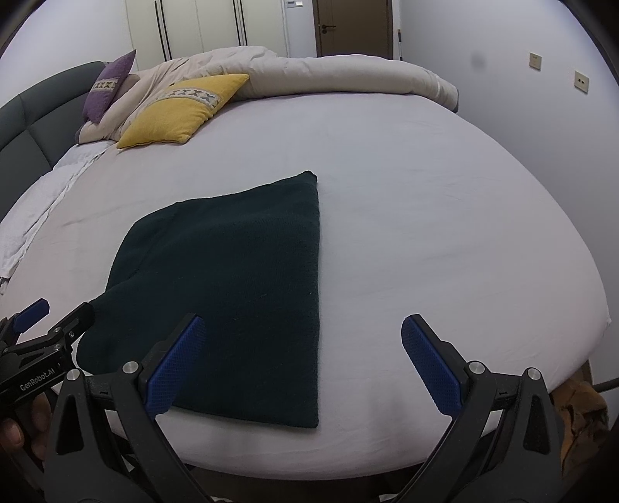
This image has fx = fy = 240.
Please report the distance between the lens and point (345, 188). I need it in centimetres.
32.1 cm

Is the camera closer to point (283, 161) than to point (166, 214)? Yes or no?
No

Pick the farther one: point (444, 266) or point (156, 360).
Point (444, 266)

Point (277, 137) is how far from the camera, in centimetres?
46.8 cm

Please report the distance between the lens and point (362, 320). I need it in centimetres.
19.5 cm

